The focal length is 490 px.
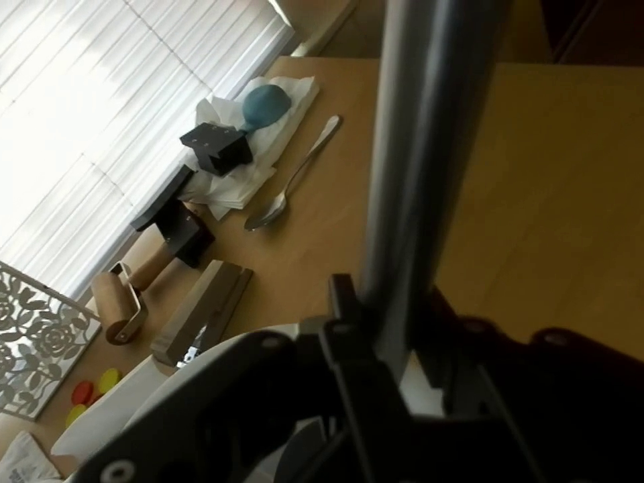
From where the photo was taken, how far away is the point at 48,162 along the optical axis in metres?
0.679

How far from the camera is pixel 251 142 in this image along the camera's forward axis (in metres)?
0.692

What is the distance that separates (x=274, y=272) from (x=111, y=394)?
0.220m

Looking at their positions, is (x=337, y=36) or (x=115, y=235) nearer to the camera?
(x=115, y=235)

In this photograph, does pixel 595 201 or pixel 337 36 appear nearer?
pixel 595 201

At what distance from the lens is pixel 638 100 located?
1.422ft

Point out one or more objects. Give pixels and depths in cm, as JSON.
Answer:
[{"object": "handle", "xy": [425, 147], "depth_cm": 10.0}, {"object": "spoon", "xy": [292, 177], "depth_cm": 63.1}]

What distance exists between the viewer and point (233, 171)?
2.192ft

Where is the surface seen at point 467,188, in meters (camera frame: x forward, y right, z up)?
(0.478, 0.139, 0.051)

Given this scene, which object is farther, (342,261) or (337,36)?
(337,36)

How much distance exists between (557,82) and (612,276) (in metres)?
0.219

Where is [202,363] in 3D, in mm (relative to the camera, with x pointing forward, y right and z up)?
(294, -73, -74)

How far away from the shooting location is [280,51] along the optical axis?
85.3cm

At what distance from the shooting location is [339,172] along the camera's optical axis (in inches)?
23.34

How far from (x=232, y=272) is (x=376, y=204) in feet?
1.507

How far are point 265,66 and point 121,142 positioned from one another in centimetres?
27.9

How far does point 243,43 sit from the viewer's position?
2.656 ft

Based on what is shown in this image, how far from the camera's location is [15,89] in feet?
2.062
